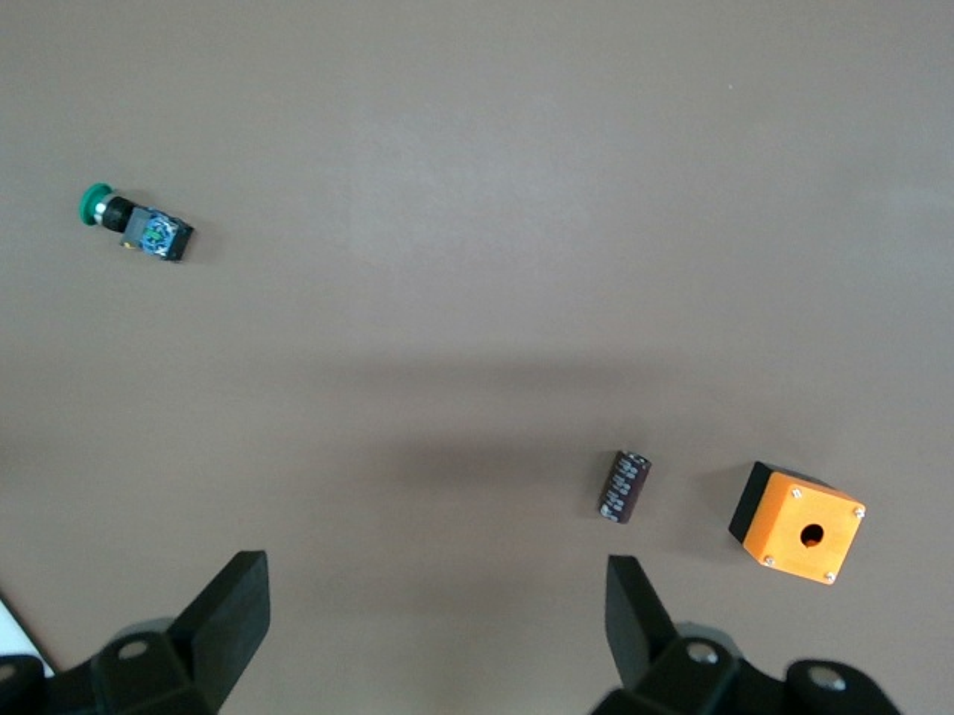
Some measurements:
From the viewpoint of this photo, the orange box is 19 inches away.
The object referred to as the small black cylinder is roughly 3 inches long.
